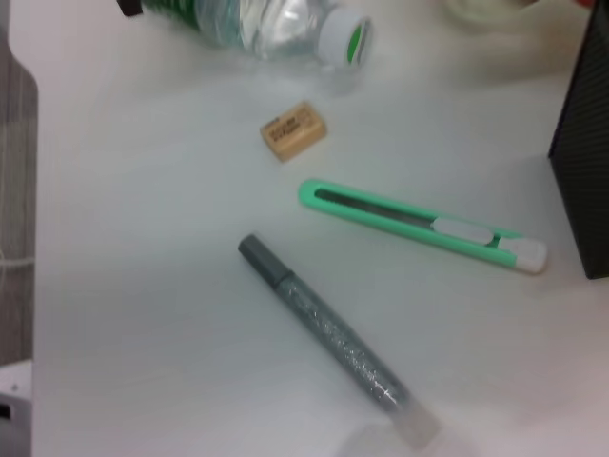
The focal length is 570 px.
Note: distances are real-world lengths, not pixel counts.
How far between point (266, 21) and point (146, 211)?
12.7 centimetres

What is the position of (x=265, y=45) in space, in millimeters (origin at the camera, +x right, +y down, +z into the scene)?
(-26, -108, 338)

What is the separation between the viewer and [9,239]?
1261mm

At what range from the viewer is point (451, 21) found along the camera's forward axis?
0.351 meters

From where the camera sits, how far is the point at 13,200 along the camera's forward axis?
1306mm

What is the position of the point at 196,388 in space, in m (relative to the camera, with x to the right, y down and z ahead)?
(-0.055, 0.076, 0.278)

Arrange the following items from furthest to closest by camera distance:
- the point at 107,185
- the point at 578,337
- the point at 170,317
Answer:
the point at 107,185 → the point at 170,317 → the point at 578,337

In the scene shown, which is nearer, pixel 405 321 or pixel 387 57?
pixel 405 321

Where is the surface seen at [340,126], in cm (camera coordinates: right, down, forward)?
(1.7, -6.0, 33.2)

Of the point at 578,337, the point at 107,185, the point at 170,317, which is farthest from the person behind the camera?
the point at 107,185

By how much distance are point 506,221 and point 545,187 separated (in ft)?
0.090

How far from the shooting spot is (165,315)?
298 millimetres

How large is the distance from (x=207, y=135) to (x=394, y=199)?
121mm

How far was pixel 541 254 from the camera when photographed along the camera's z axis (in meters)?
0.271

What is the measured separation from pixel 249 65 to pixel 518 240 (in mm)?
197

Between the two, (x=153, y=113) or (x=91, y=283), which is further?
(x=153, y=113)

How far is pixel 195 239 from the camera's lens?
1.033 feet

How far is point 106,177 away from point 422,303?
200 millimetres

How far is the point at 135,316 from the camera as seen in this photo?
301 millimetres

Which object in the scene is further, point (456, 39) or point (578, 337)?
point (456, 39)

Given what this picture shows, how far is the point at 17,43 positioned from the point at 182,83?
14.0cm

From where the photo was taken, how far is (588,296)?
26.4 centimetres

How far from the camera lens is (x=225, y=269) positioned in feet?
0.995
